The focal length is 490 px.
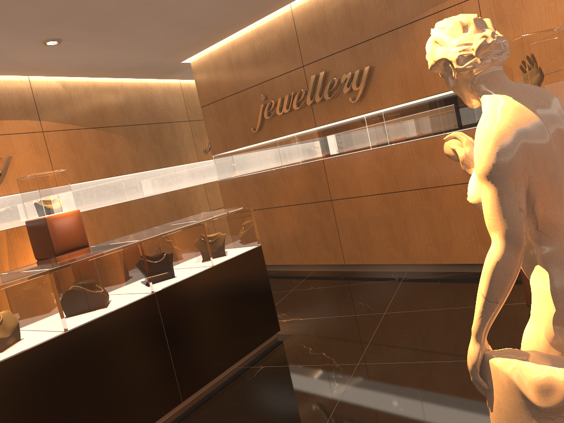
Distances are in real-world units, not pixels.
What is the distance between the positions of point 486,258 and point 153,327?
2522 millimetres

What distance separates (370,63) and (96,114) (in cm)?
416

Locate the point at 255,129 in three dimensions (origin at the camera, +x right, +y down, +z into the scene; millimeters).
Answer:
(-367, -1133, 6719)

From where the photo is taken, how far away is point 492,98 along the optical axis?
1283mm

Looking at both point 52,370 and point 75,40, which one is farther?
point 75,40

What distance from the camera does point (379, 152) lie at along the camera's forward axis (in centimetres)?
544

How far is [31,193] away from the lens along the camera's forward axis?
5.64 m

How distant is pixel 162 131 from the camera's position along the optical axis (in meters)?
8.20

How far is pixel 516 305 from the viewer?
393cm

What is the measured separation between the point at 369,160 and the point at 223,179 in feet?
8.78

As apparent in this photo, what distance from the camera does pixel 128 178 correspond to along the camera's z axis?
752cm

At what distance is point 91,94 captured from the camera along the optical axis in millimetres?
7159

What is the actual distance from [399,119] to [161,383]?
352cm

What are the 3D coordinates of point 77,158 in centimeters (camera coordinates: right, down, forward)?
(-287, -74, 685)

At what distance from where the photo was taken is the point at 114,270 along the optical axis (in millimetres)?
3088

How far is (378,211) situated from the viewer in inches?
221

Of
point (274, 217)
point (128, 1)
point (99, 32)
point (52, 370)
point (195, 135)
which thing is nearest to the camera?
point (52, 370)

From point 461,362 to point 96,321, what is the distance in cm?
233

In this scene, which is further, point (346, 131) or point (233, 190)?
point (233, 190)

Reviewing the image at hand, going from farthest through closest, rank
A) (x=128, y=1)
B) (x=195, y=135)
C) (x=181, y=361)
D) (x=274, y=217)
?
1. (x=195, y=135)
2. (x=274, y=217)
3. (x=128, y=1)
4. (x=181, y=361)

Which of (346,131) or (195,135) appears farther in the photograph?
(195,135)

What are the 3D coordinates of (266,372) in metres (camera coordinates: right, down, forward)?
(-0.11, 1.22, 3.71)

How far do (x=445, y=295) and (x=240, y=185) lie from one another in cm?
361
